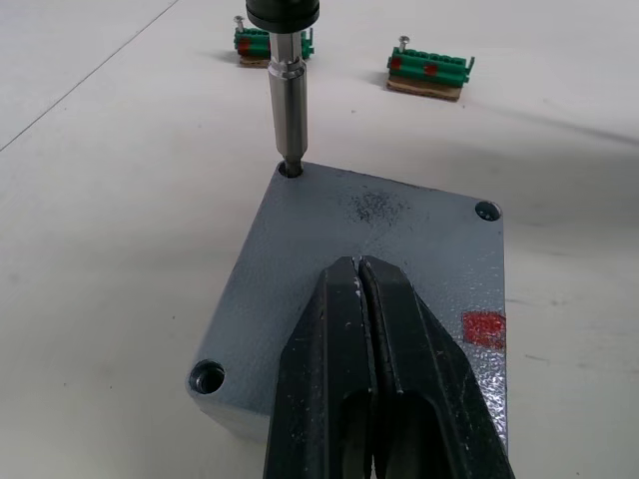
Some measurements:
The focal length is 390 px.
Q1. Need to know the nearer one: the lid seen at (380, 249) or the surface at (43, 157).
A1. The lid seen at (380, 249)

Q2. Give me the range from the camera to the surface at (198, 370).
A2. 9.0 centimetres

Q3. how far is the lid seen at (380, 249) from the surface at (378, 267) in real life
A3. 1.5 centimetres

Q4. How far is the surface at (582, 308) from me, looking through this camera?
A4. 15.8 centimetres

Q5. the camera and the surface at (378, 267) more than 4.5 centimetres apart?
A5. Yes

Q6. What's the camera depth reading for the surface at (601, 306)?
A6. 15.9 centimetres

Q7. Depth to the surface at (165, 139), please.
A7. 20.4 centimetres

